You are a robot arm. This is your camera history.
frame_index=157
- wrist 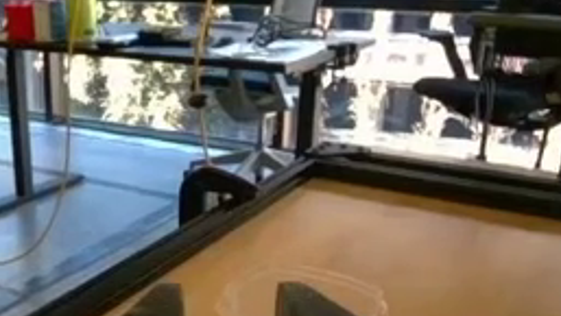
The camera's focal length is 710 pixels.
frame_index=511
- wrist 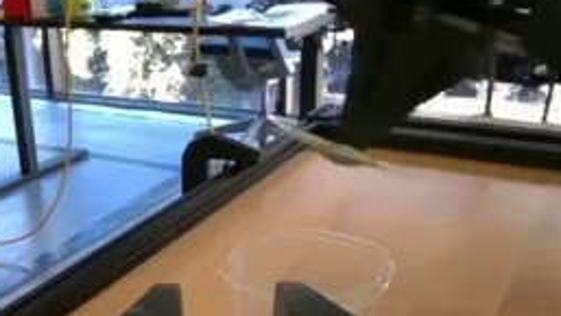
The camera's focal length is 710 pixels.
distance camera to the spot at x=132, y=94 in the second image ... 13 ft.
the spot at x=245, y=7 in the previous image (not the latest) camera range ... 11 ft.
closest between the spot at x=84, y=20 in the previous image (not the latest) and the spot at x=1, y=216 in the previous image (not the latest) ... The spot at x=84, y=20 in the previous image (not the latest).
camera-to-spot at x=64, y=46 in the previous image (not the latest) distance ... 7 ft.
